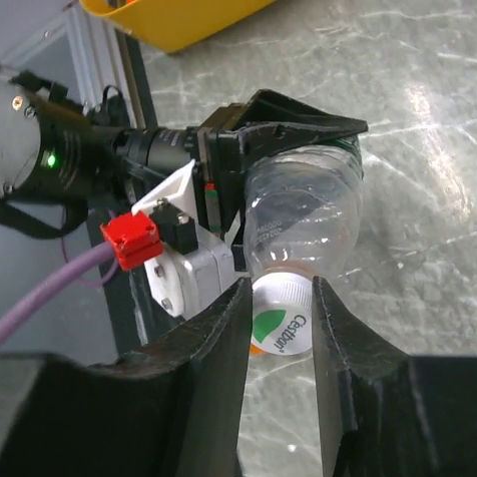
(1) If the items were listed from top to bottom as they appear in the image, would the white cap at (282, 301) come after the stubby translucent bottle at (302, 190)?
[a] no
[b] yes
Solution: [b]
(2) If you cropped rows off the top of the photo one at a time, which of the stubby translucent bottle at (302, 190) or the white cap at (282, 301) would disappear first?
[a] the stubby translucent bottle
[b] the white cap
Solution: [a]
